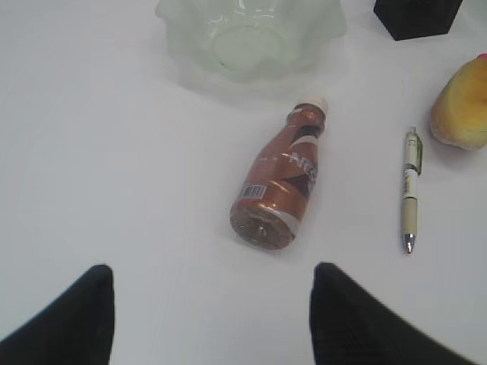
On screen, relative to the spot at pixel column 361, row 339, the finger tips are higher.
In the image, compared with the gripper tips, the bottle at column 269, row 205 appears higher.
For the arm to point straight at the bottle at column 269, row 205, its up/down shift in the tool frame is 69 mm down.
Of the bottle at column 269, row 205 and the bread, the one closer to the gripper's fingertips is the bottle.
